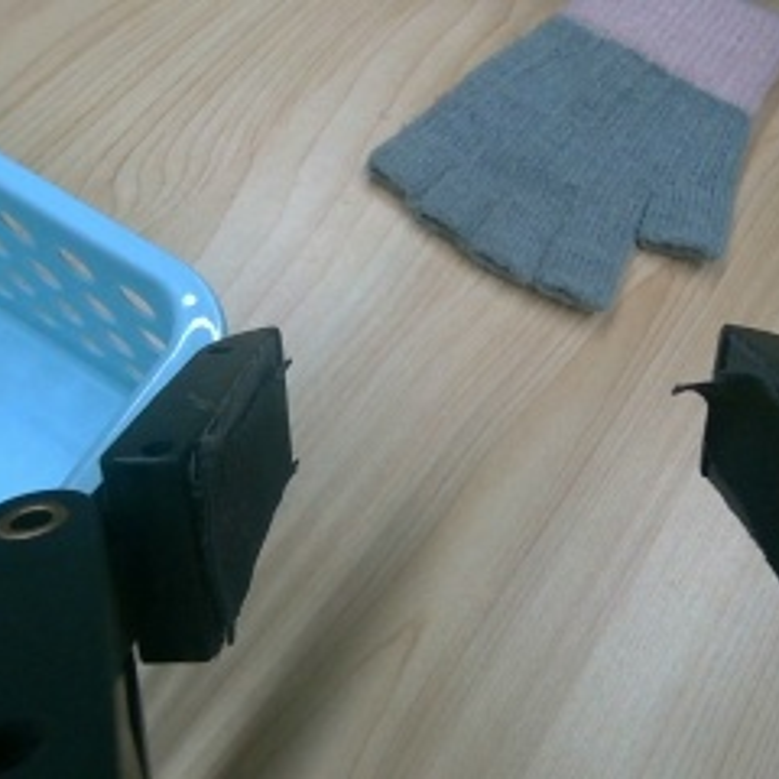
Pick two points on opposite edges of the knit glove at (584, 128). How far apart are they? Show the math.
True size ≈ 10.5 cm
Opposite edges: (459, 87), (740, 179)
Size in pixels = √((740 − 459)² + (179 − 87)²) = 296 px
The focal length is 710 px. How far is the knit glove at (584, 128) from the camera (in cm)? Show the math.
Distance = focal length × true size / size in pixels = 710 × 10.5 / 296 = 25.2 cm
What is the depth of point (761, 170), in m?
0.260
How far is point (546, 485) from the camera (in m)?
0.202
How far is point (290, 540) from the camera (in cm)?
18.8
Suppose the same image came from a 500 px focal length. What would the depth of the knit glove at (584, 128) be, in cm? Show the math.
Distance = focal length × true size / size in pixels = 500 × 10.5 / 296 = 17.7 cm
